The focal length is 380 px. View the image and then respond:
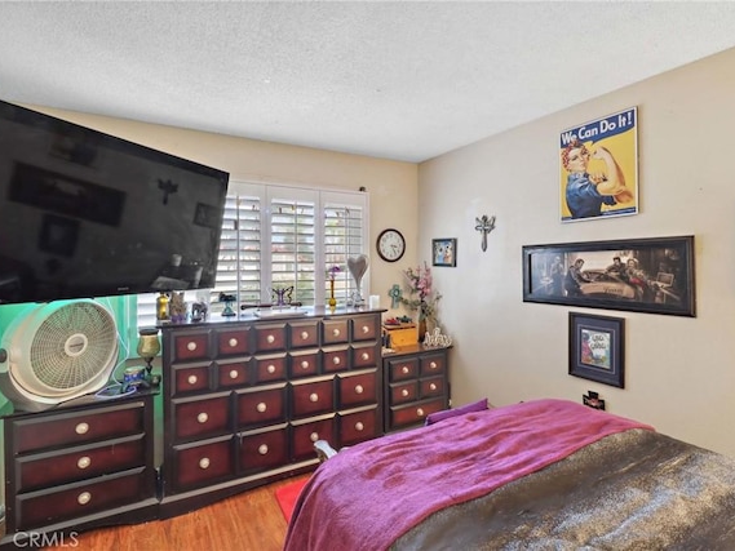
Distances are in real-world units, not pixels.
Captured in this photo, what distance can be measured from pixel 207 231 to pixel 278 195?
847 mm

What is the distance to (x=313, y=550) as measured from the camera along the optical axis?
1.28m

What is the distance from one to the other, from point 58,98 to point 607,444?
3.53 meters

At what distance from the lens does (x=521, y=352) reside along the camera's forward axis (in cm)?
290

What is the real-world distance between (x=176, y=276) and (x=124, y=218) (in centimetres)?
48

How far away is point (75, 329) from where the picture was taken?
2.14m

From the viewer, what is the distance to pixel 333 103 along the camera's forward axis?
8.08 feet

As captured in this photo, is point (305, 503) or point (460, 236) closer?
point (305, 503)

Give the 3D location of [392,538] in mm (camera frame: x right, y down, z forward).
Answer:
(71, 751, 1070)

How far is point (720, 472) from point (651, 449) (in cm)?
22

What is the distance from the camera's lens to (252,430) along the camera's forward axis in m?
2.58

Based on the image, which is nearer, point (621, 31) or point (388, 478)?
point (388, 478)

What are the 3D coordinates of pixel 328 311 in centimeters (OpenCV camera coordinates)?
(-30, 29, 298)

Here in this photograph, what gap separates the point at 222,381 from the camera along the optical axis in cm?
250

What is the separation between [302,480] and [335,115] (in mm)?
2620

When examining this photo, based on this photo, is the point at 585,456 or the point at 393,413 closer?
the point at 585,456

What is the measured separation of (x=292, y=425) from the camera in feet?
8.90

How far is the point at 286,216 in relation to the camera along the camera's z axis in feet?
10.7

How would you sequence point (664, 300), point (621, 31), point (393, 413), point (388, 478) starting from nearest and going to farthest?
point (388, 478), point (621, 31), point (664, 300), point (393, 413)

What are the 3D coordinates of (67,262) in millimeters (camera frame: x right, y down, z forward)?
(-1438, -62, 1836)

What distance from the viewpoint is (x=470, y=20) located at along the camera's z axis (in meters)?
1.61

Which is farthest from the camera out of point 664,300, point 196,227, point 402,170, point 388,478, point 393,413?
point 402,170

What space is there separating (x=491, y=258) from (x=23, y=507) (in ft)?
11.1
